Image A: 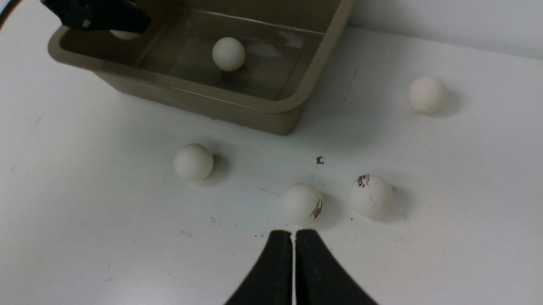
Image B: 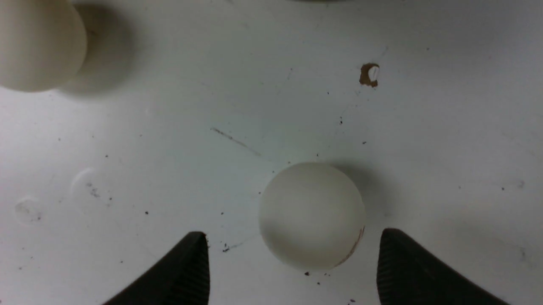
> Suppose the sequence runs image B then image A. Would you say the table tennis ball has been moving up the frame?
yes
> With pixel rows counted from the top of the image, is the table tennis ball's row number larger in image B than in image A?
yes
